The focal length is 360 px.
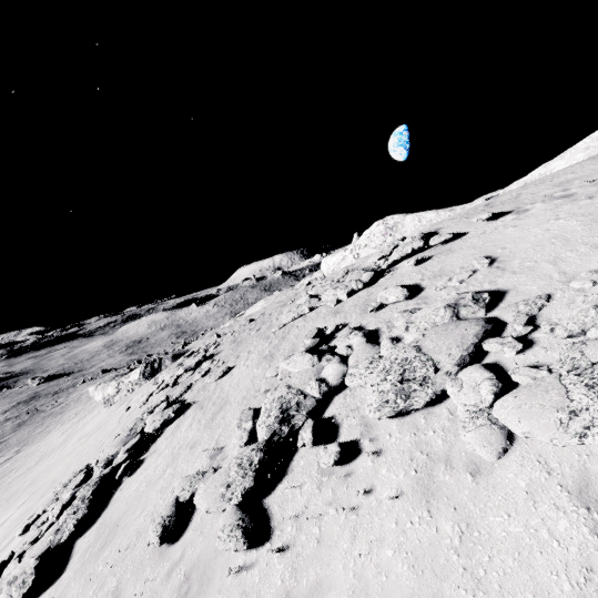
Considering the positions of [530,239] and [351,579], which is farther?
[530,239]

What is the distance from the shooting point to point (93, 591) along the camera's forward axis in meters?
7.58

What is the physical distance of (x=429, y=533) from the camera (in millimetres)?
4865

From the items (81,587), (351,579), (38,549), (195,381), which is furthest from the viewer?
(195,381)

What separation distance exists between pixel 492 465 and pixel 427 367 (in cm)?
208

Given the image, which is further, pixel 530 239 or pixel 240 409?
pixel 240 409

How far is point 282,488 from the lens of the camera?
724 cm

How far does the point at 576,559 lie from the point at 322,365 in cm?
619

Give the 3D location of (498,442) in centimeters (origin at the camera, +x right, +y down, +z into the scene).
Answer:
(295, 213, 525)

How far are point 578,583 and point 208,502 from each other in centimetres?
635

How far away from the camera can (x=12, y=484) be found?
25.7m

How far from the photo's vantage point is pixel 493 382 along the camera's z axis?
5.95 meters

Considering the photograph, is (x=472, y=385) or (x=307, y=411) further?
(x=307, y=411)

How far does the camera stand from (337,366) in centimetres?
897

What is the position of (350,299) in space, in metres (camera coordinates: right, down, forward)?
(1.97, 0.03, 13.75)

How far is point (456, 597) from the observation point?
4145mm

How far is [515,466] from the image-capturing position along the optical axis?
16.2 ft

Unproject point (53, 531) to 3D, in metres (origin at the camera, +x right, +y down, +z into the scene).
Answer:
(-7.17, 6.83, 10.32)

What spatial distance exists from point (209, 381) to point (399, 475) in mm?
10543

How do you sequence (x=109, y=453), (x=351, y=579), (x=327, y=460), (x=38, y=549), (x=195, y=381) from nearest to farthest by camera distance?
(x=351, y=579) → (x=327, y=460) → (x=38, y=549) → (x=109, y=453) → (x=195, y=381)

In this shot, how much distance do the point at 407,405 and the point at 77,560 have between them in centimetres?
934

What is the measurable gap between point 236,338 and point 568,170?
1746cm

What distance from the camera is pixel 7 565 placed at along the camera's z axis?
1174 centimetres
